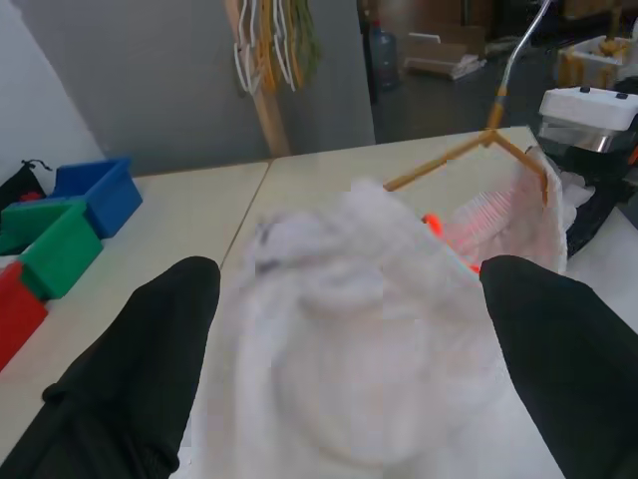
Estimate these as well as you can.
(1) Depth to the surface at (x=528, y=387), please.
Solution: ~80mm
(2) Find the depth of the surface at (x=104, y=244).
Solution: ~578mm
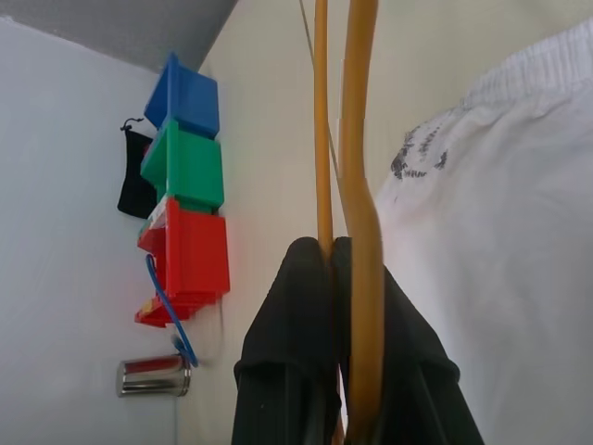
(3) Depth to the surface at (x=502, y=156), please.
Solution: ~177mm
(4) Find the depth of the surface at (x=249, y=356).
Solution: ~60mm
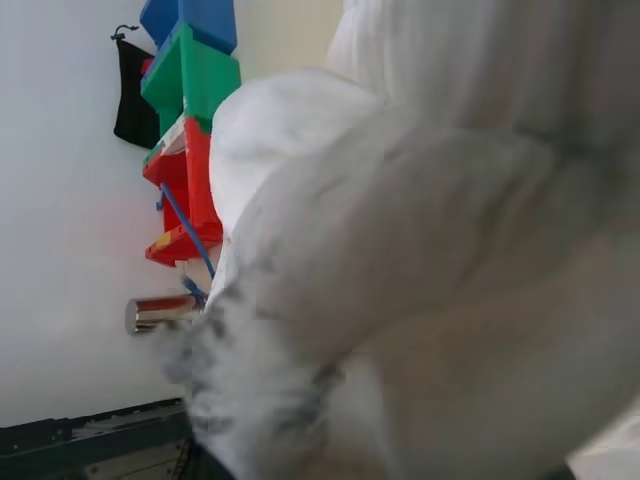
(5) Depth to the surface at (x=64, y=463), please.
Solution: ~219mm
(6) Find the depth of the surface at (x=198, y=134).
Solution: ~419mm
